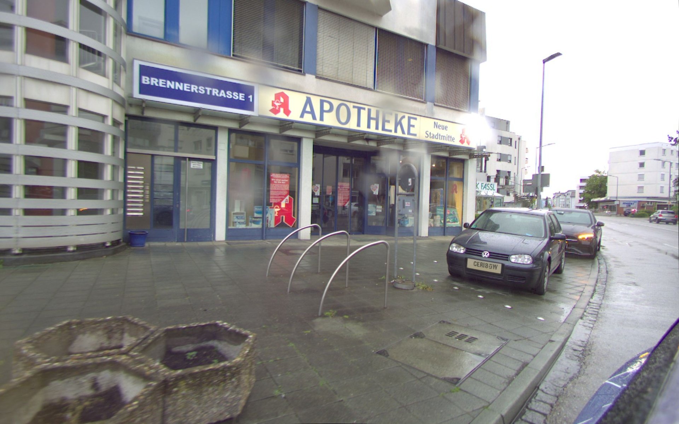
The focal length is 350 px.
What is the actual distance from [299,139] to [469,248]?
6248mm

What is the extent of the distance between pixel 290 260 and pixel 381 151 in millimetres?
7135

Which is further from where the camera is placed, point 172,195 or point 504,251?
point 172,195

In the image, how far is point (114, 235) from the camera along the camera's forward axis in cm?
721

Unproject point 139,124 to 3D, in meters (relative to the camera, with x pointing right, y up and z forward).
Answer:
(-5.35, 2.20, 9.60)

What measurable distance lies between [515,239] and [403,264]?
2427 mm

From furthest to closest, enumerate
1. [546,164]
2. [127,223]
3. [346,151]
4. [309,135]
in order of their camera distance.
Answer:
[546,164], [346,151], [309,135], [127,223]

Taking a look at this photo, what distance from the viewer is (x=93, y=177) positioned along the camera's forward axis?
661 centimetres

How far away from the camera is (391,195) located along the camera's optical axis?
44.2 ft

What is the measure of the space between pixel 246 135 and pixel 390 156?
210 inches

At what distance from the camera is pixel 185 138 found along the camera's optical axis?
10550 millimetres

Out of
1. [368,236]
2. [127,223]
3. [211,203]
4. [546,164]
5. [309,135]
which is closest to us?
[127,223]

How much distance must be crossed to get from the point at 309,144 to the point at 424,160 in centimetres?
475

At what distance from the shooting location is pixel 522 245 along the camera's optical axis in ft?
19.7

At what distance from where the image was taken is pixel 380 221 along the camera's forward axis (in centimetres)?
1364

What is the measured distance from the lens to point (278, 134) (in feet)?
34.2

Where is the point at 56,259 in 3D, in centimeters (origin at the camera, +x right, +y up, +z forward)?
(-482, -87, 609)

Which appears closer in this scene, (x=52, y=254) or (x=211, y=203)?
(x=52, y=254)

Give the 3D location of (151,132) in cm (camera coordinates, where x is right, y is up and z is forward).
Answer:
(-530, 209, 1013)

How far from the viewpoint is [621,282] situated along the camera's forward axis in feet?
23.5

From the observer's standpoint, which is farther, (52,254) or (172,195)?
(172,195)

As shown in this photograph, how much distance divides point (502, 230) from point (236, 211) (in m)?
6.90

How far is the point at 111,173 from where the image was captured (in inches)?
321
